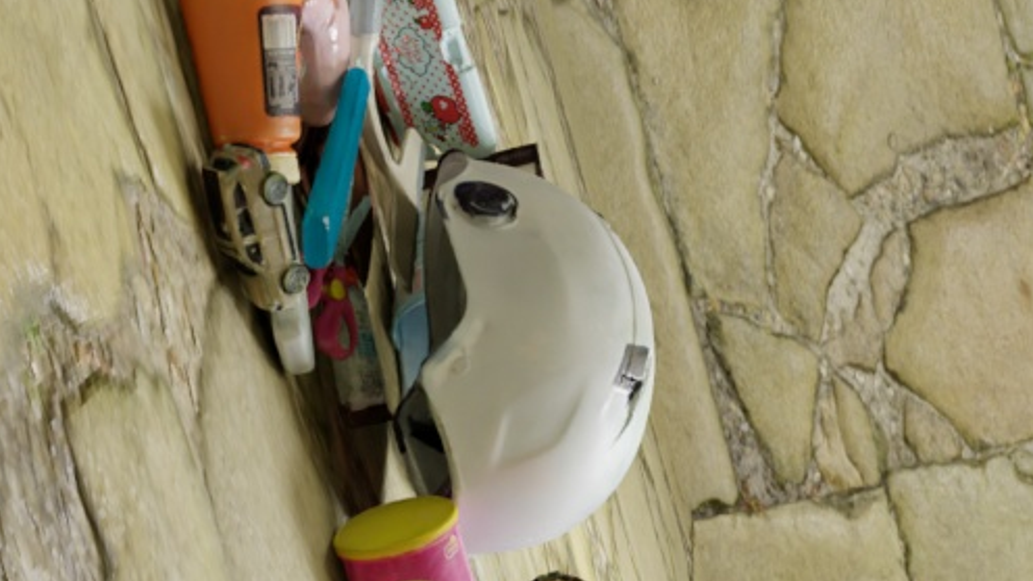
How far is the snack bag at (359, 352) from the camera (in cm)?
115.4
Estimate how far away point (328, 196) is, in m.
1.211
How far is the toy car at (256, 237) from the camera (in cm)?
98.1
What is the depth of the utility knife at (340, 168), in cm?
110.0
